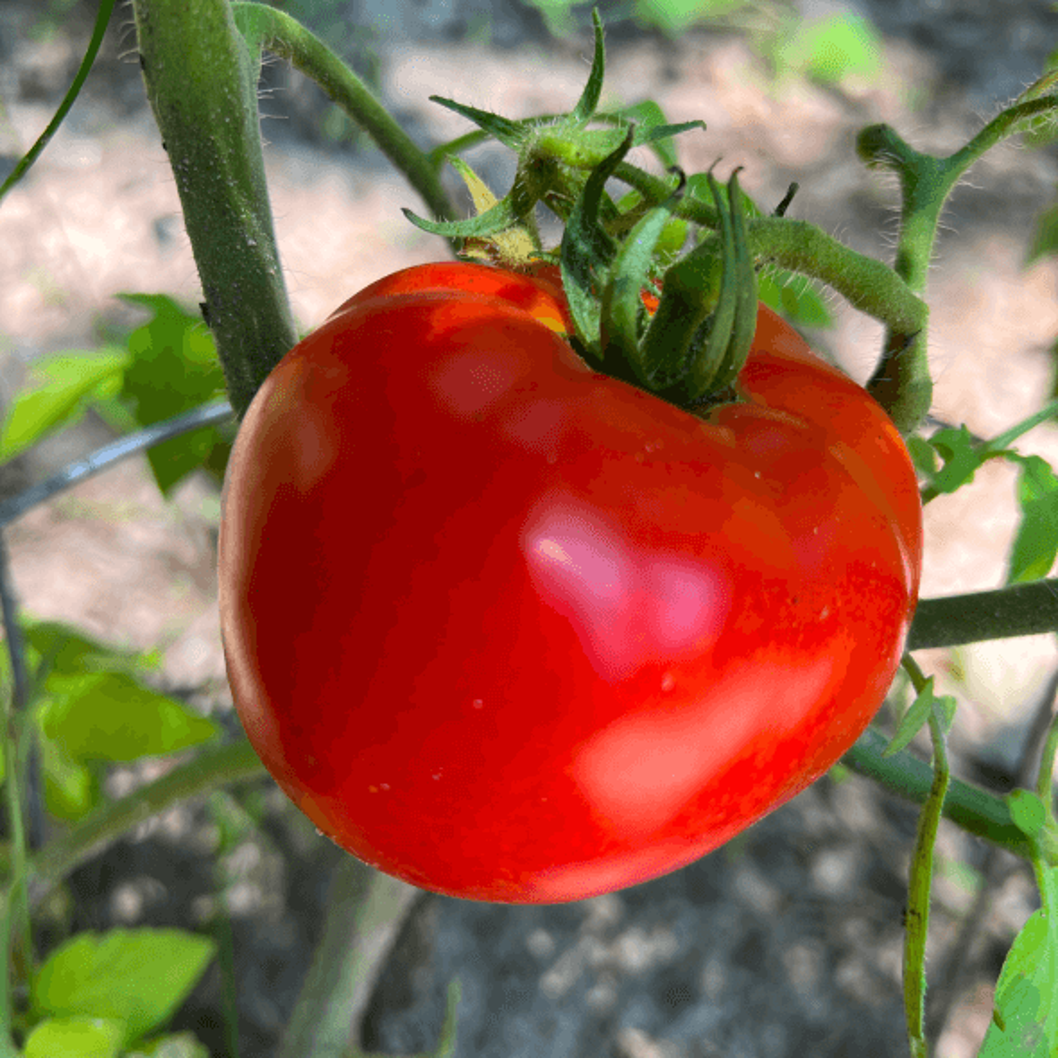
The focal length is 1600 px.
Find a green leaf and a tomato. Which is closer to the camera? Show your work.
Green leaf: pixel (174, 386), depth ≈ 30.6 cm
Tomato: pixel (555, 592), depth ≈ 17.0 cm
Compare the depths: 17.0 < 30.6
Answer: tomato
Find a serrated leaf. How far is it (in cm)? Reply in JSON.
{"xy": [122, 978], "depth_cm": 32.3}
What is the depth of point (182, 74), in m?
0.18
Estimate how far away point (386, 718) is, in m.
0.17
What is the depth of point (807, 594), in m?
0.18
